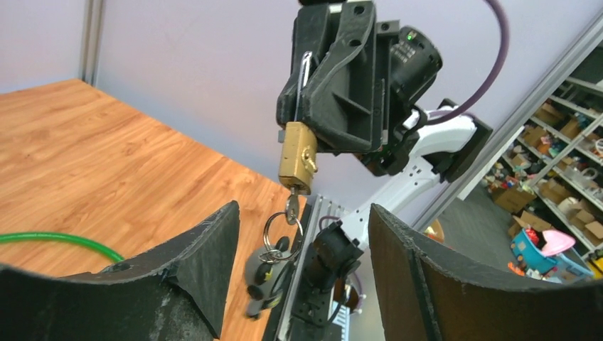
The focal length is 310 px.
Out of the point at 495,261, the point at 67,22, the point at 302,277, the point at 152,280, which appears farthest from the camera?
the point at 495,261

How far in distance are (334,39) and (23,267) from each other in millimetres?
512

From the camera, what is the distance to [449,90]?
27.84 inches

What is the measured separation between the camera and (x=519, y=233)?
11.826 ft

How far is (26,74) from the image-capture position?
0.689 m

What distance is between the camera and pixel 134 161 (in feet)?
2.204

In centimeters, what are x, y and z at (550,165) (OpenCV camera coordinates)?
(349.8, -11.7, 436.3)

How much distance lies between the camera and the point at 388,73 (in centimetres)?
21.9

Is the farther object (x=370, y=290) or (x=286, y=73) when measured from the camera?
(x=286, y=73)

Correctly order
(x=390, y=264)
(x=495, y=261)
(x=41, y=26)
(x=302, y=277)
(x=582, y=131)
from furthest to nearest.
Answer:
(x=582, y=131) → (x=495, y=261) → (x=41, y=26) → (x=302, y=277) → (x=390, y=264)

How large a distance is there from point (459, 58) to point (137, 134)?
773mm

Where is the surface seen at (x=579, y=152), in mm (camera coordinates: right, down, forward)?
(3762, -289, 4189)

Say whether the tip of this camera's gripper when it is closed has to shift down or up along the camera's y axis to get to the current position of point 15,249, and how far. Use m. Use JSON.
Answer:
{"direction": "down", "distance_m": 0.090}

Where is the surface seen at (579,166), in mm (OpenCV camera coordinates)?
(3699, -92, 4130)

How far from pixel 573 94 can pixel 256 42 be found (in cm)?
577.7

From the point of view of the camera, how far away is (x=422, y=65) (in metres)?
0.276

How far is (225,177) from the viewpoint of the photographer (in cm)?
77.7

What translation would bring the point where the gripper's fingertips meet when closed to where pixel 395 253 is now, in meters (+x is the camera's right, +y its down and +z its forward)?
(0.031, 0.010, -0.046)

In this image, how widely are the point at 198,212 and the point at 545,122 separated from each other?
5858 millimetres

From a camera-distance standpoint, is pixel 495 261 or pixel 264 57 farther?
pixel 495 261

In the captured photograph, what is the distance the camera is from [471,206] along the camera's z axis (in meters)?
3.967

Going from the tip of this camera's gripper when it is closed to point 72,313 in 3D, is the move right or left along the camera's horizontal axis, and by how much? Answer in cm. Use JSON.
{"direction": "left", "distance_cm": 3.3}

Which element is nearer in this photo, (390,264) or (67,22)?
(390,264)

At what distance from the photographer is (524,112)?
68.5cm

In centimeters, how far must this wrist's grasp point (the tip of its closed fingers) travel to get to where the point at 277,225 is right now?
58.6

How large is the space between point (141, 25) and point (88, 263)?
60.3 cm

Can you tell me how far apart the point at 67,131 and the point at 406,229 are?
78.1cm
